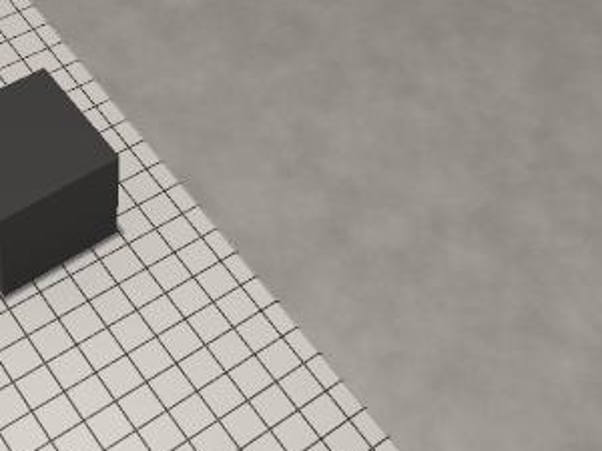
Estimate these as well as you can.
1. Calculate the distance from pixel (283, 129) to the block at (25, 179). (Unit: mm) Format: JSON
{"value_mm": 885}
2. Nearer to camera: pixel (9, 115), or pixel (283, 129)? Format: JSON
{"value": "pixel (9, 115)"}
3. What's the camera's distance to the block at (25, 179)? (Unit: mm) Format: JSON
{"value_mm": 352}
